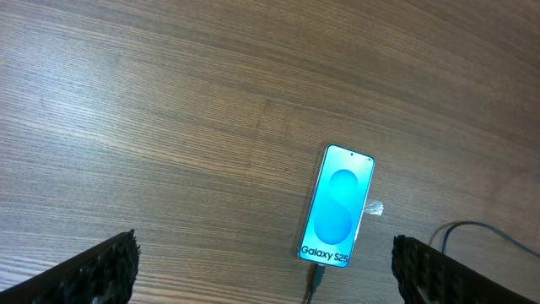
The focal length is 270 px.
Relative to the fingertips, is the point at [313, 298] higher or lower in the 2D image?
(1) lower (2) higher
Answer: 1
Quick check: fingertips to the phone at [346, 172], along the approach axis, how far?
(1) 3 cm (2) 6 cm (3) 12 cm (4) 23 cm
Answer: 4
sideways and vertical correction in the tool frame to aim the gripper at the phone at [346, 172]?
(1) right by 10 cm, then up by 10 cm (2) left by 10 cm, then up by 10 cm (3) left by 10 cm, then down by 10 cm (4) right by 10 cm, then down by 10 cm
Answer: 4
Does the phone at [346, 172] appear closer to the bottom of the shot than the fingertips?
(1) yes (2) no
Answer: 2
